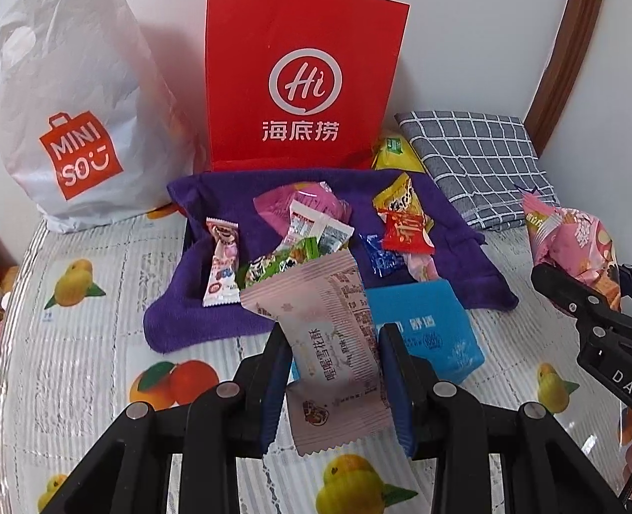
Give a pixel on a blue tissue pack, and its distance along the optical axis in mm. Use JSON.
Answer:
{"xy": [430, 332], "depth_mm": 219}

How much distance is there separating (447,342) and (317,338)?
0.490 feet

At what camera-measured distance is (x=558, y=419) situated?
0.216 meters

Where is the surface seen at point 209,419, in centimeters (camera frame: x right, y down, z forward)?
(-2.6, 3.9, 6.4)

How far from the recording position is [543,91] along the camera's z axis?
481mm

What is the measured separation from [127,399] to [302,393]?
0.195 metres

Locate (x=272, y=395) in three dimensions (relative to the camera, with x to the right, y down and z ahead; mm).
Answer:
(-13, 39, 81)

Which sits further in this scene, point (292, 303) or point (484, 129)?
point (484, 129)

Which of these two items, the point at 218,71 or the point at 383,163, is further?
the point at 383,163

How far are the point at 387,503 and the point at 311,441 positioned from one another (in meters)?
0.144

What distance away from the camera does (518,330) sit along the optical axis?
0.297m

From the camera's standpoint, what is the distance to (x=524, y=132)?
519mm

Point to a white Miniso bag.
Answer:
[75,106]

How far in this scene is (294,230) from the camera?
29.1cm

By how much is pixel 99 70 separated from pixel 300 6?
209mm

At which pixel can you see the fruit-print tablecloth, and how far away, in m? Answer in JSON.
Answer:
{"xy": [90, 382], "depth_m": 0.205}

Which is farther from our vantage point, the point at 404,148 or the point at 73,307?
the point at 404,148

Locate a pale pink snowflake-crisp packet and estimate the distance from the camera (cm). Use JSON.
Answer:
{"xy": [335, 347], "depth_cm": 10.8}

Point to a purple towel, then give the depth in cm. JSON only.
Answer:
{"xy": [196, 308], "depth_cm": 23.5}

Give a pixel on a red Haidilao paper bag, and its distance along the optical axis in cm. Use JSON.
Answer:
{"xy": [300, 71], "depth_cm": 29.7}

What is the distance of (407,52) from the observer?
1.328 feet

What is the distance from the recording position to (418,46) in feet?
1.308

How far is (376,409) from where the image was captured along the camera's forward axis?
0.345ft
